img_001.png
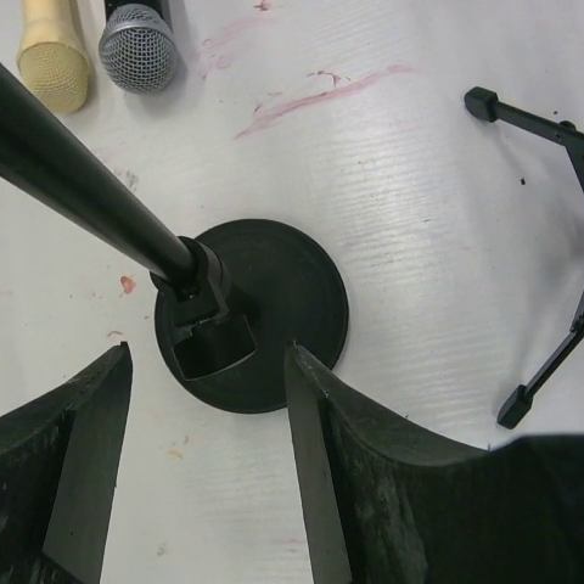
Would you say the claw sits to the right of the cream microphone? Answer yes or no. Yes
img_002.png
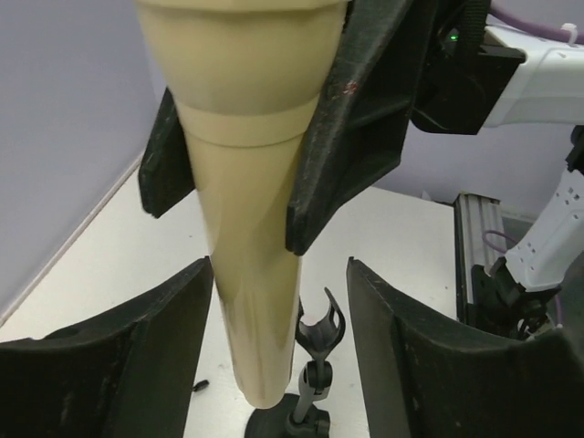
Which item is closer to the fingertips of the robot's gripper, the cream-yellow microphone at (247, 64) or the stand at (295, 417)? cream-yellow microphone
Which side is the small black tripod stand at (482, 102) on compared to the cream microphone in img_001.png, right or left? right
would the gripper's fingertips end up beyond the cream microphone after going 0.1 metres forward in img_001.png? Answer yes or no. No
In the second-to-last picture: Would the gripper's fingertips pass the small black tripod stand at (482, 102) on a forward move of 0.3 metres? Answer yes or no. Yes
